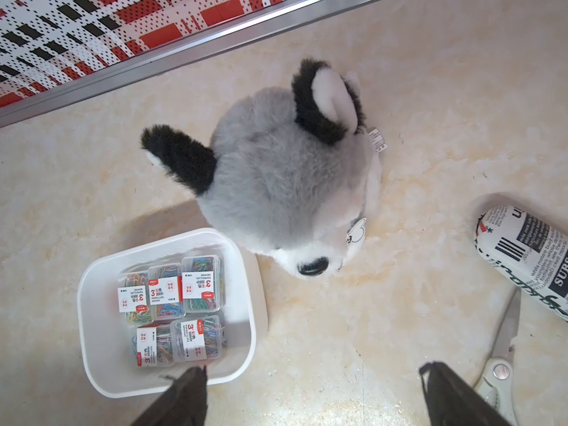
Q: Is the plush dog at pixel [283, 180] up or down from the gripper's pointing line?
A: up
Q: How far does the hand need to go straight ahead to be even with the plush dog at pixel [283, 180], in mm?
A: 72
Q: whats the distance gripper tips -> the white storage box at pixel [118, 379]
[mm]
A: 385
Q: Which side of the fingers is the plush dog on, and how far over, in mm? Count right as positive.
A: -17
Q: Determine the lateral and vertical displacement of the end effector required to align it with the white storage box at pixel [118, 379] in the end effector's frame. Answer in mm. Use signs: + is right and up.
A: [-259, -227]
